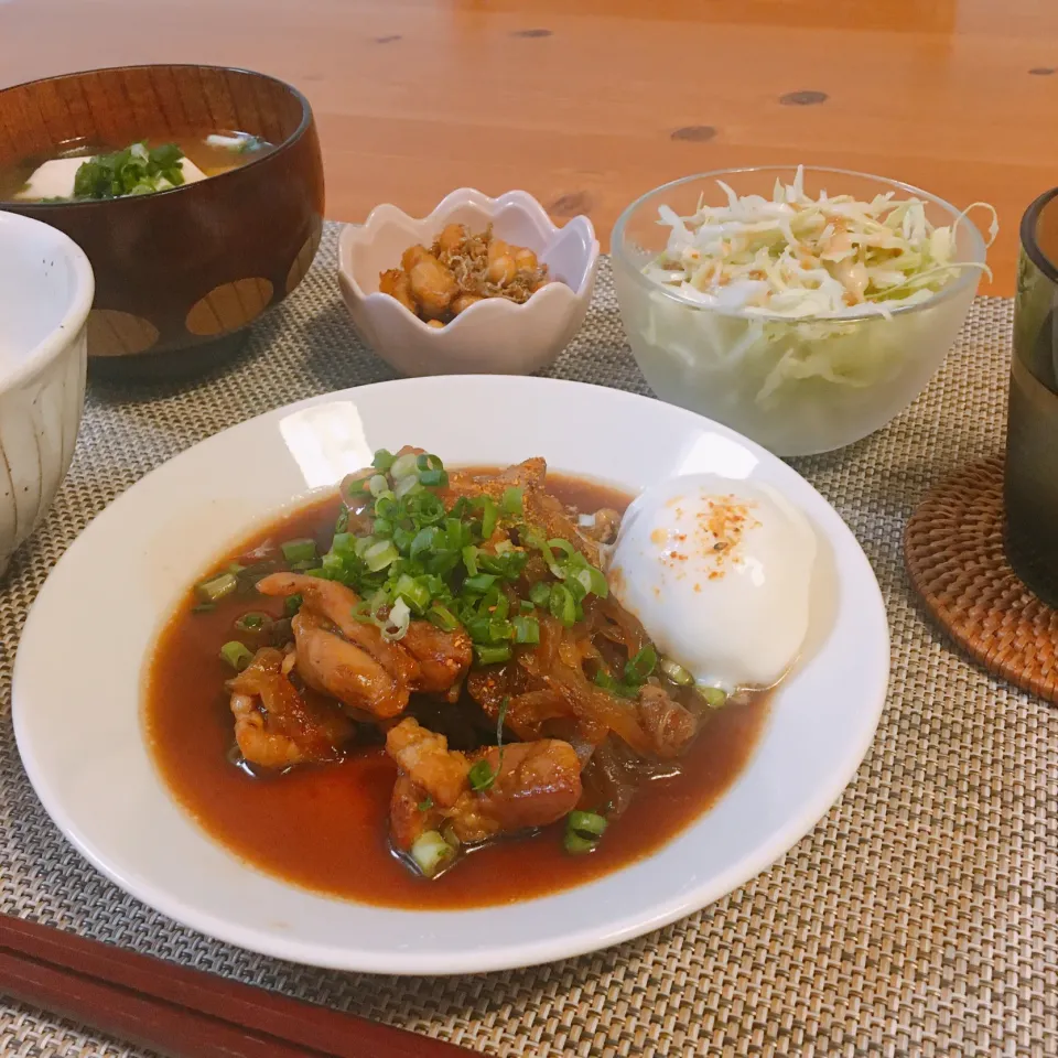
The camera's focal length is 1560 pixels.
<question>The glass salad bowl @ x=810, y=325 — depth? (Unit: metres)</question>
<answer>Around 0.447 m.</answer>
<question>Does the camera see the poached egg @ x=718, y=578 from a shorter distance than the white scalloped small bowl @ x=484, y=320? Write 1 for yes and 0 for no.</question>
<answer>1</answer>
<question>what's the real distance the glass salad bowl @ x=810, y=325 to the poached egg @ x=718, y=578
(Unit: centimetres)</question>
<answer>9.2 cm</answer>
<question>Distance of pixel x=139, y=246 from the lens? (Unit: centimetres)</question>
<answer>About 47.5 cm from the camera.</answer>
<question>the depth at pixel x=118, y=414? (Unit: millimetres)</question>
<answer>Its depth is about 519 mm.</answer>
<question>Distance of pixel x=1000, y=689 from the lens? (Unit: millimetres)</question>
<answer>407 mm from the camera.</answer>
